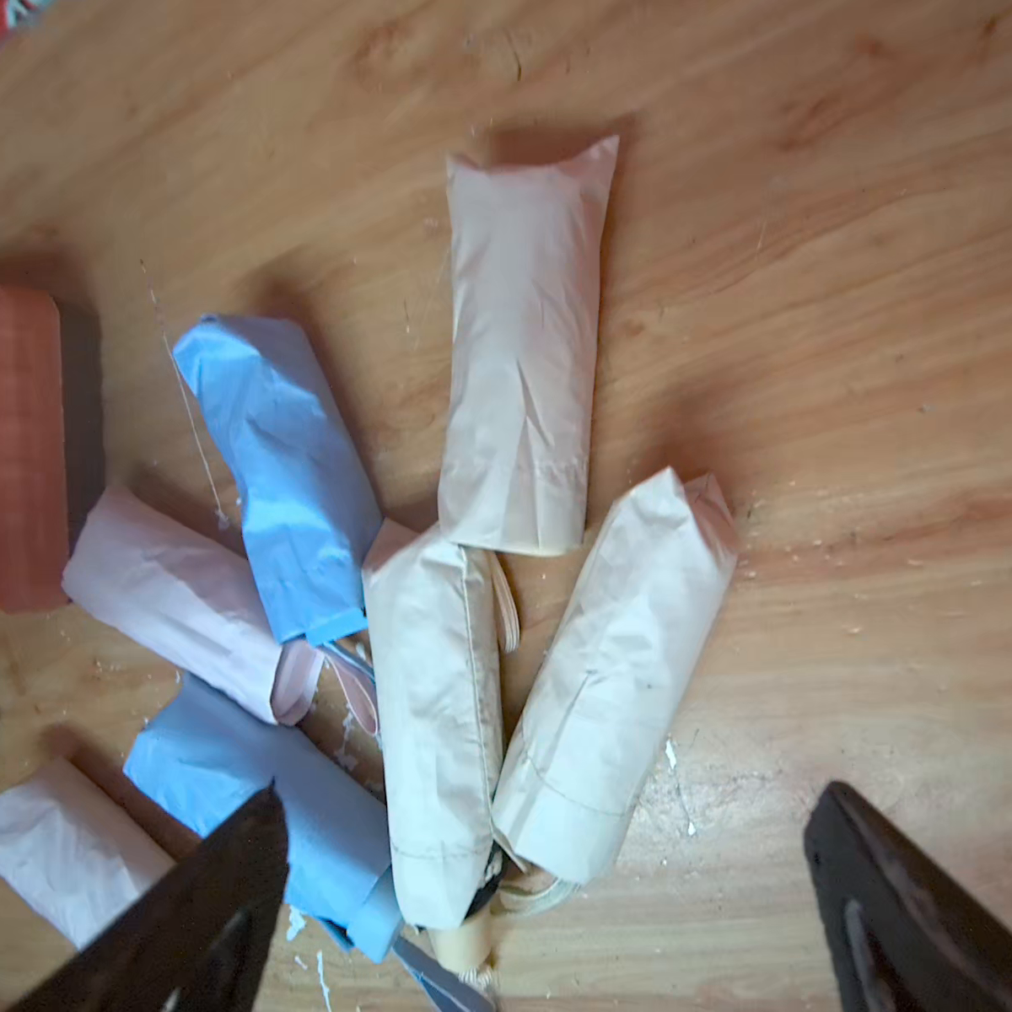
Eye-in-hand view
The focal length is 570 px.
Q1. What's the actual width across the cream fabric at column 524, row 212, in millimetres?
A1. Looks like 63mm.

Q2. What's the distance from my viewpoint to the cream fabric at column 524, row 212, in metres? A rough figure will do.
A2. About 0.24m from the camera.

